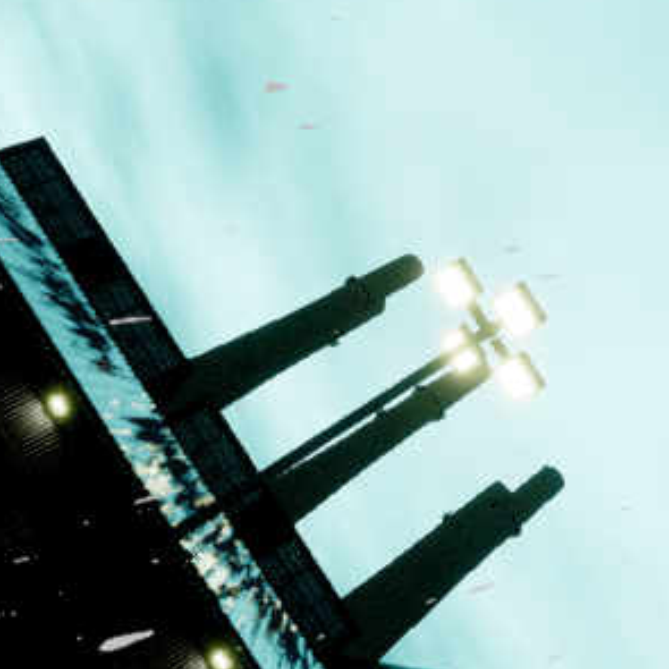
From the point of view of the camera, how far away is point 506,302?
10.8 m

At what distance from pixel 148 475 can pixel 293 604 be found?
10930 millimetres

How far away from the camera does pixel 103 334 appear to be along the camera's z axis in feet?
80.0

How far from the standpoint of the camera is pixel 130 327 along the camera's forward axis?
2871cm

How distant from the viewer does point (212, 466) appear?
27.9m

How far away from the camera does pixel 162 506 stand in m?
18.3

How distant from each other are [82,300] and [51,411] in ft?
12.3

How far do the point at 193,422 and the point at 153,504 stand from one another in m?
10.5

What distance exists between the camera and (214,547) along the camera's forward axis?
2047cm

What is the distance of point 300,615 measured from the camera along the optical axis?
2700cm

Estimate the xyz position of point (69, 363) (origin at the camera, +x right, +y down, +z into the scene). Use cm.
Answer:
(-646, 80, 1859)

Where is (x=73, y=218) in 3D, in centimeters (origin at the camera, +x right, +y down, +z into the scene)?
(-996, -437, 2947)

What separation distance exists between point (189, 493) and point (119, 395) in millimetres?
3496

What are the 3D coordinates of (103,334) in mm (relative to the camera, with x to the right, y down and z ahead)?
(-7389, 89, 24376)

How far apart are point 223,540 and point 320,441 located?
13.3m

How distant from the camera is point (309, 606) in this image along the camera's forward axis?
89.3 feet

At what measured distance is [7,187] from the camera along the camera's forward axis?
2493cm
